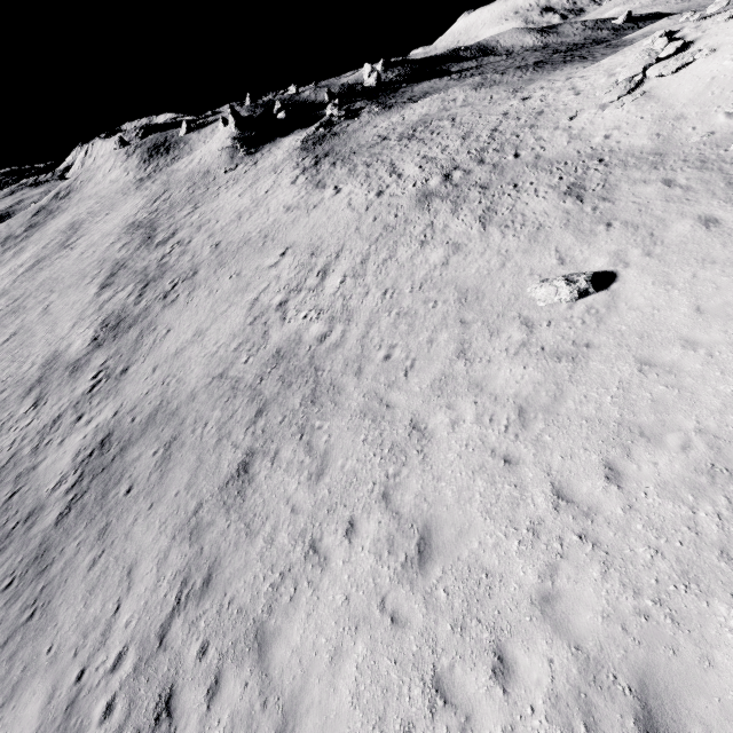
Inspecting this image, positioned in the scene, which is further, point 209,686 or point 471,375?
point 471,375

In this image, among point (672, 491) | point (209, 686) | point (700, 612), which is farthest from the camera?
point (209, 686)

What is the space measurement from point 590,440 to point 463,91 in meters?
41.4

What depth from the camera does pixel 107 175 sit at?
72375mm

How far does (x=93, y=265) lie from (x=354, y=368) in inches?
1384

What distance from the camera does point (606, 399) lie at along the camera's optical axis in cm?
869

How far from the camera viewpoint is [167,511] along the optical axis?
39.0ft

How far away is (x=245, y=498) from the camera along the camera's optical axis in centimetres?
1127

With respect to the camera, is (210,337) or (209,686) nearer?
(209,686)

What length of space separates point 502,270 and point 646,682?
1219 cm

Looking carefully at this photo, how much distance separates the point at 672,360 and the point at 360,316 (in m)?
10.6

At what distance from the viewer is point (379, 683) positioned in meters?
6.60

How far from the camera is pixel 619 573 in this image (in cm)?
624

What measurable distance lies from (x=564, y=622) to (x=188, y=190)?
173 feet

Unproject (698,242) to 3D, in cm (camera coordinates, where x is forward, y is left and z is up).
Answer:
(1097, -992, 372)

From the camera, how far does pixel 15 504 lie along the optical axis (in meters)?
14.3

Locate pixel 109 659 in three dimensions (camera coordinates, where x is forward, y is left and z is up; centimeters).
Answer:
(890, 624, -710)

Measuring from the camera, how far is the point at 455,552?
7660mm

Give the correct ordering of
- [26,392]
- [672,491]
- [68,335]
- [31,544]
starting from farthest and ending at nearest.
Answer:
[68,335] > [26,392] > [31,544] > [672,491]

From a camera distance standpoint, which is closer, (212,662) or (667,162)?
(212,662)

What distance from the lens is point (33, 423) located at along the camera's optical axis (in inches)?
726

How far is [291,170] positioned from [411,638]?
130 ft

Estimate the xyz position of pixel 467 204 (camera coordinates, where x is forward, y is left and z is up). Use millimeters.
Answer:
(18766, -5190, 8298)
